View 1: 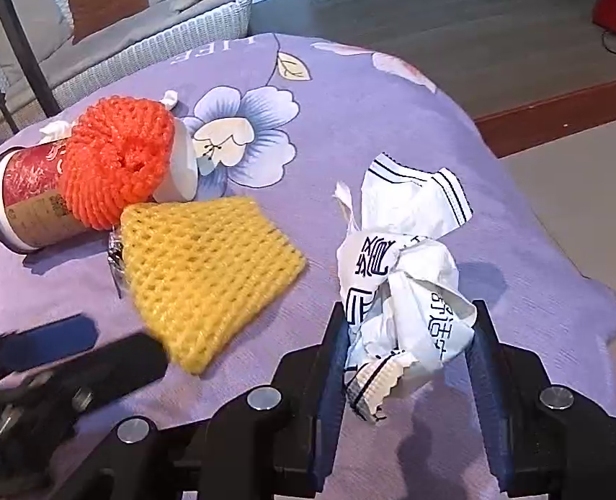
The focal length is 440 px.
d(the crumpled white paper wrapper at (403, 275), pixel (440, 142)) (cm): 18.6
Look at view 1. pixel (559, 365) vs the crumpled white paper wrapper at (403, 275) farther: pixel (559, 365)
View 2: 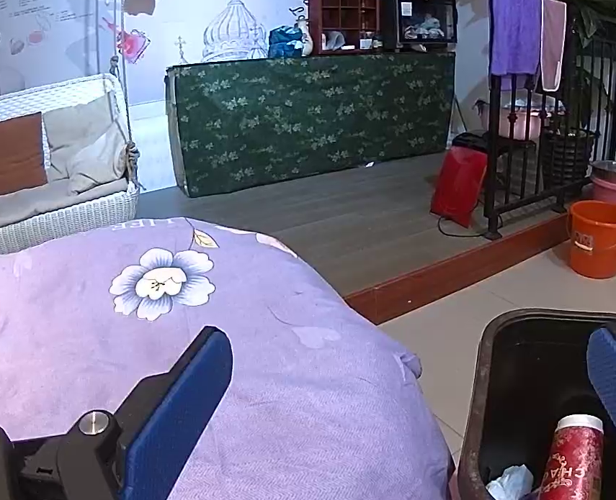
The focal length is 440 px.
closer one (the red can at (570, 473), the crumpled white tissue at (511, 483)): red can
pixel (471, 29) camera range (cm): 265.1
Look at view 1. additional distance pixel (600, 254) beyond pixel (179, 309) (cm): 66.1
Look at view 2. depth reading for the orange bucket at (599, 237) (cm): 144.7
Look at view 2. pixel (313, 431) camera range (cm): 28.1
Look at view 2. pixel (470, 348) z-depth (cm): 130.0
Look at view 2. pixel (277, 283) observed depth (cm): 48.9
